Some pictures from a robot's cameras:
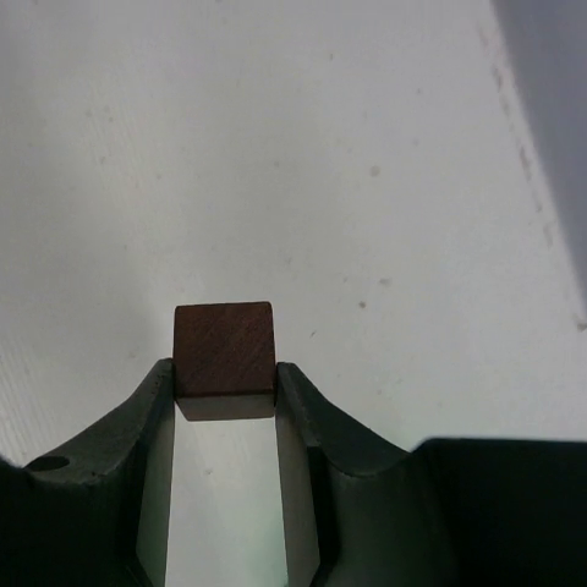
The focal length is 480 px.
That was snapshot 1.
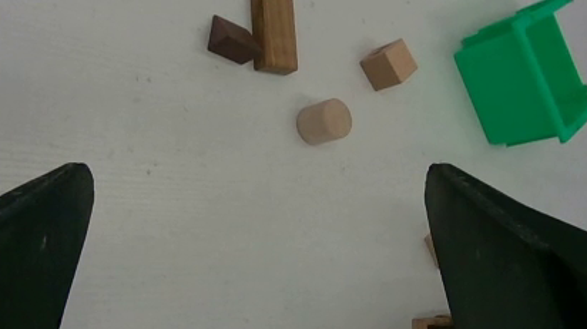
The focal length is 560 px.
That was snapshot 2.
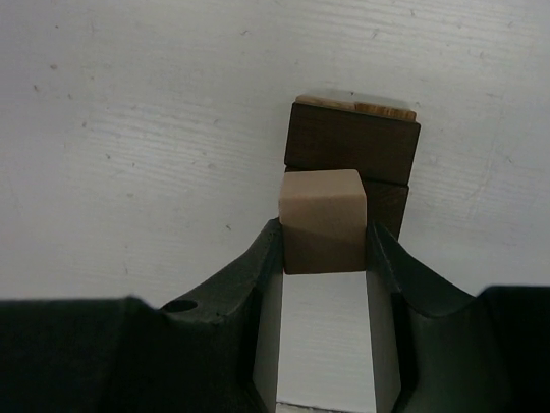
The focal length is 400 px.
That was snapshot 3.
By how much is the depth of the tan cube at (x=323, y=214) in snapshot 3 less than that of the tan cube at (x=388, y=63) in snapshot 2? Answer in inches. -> 12.1 inches
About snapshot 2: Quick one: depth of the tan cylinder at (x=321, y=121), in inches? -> 15.6 inches
